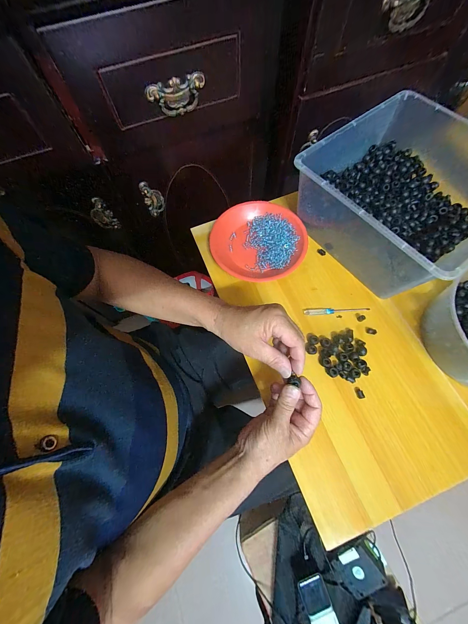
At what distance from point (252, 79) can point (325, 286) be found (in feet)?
1.26

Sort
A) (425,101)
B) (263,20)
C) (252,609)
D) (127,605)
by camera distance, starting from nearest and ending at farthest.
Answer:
1. (127,605)
2. (263,20)
3. (425,101)
4. (252,609)

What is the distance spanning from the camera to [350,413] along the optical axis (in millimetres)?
401

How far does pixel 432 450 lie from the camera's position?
0.38 meters

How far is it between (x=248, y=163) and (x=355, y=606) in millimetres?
1004

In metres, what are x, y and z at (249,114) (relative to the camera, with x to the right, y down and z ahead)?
(0.029, -0.369, 0.432)

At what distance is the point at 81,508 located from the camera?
0.21 metres

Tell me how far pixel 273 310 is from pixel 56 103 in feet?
1.40

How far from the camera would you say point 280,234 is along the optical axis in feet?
1.64

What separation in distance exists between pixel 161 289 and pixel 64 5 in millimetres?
325

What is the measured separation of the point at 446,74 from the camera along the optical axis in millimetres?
500

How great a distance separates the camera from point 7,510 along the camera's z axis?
0.496 ft

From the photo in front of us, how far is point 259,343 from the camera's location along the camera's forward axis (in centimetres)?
29.6

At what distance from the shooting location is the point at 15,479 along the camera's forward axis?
15.9 centimetres

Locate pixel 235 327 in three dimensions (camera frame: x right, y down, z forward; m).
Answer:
(0.001, 0.020, 0.302)

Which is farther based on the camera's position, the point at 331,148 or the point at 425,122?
the point at 425,122

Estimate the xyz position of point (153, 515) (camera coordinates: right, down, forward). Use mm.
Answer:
(-107, 269, 308)

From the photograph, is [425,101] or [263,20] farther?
[425,101]

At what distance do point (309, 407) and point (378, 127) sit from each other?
0.56 m

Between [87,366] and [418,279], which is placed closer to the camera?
[87,366]

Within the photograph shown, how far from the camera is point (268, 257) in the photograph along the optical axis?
48.7cm

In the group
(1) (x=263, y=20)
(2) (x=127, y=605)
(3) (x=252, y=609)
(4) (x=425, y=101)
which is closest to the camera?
(2) (x=127, y=605)

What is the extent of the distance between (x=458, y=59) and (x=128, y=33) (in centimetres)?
64.4
